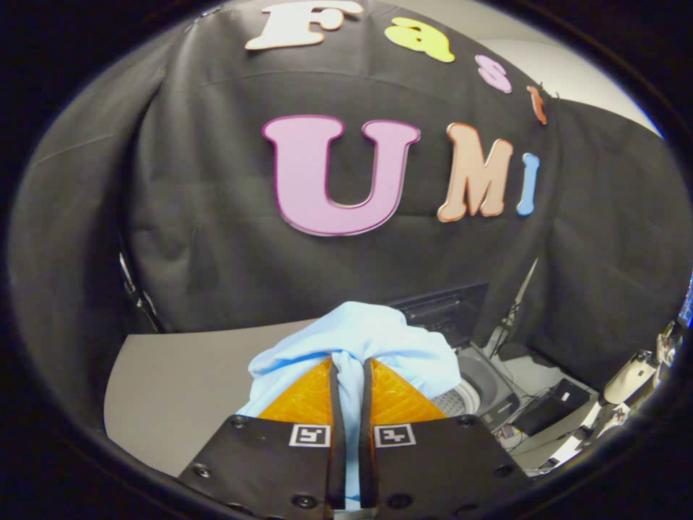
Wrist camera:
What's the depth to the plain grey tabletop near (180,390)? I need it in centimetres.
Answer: Approx. 30.2 centimetres
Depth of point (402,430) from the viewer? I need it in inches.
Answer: Approx. 2.2 inches
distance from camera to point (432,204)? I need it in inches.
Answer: Approx. 21.7 inches
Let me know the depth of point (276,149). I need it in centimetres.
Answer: Approx. 39.4 centimetres
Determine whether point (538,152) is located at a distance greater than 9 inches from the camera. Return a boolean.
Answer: True
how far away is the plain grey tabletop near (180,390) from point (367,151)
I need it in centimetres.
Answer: Approx. 67.3 centimetres
